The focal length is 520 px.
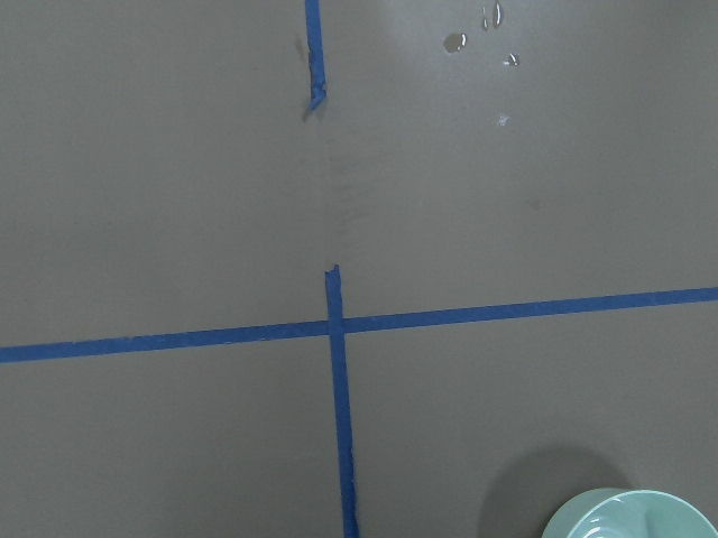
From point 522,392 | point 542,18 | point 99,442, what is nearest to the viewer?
point 99,442

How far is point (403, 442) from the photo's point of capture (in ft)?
1.132

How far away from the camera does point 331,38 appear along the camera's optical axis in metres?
0.368

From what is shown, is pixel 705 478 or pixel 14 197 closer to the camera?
pixel 14 197

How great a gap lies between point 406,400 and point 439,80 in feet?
0.744

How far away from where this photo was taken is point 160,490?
326 mm

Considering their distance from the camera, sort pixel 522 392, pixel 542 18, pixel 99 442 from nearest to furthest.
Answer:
pixel 99 442
pixel 522 392
pixel 542 18

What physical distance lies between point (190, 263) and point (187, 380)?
0.075 meters

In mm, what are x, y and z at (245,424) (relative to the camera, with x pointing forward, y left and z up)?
(335, 73, -98)

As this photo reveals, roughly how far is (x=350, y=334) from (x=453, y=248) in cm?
9.3

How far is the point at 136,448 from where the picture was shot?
1.072ft

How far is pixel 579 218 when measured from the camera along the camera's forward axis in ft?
1.233

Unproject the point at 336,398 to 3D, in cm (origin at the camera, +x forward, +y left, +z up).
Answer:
(34.3, 1.5, -8.3)

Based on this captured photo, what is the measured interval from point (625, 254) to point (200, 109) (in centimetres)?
31.6

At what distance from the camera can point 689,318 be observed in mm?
378

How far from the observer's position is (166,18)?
35.6 centimetres

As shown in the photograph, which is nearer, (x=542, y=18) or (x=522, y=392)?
(x=522, y=392)

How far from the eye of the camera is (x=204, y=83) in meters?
0.355

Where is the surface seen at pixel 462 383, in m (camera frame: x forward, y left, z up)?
(0.354, -0.070, -0.076)

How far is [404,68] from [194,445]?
29.2cm

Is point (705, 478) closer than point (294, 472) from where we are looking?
No

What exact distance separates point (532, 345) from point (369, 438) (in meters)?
0.129

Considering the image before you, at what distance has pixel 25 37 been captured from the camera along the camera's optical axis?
344mm
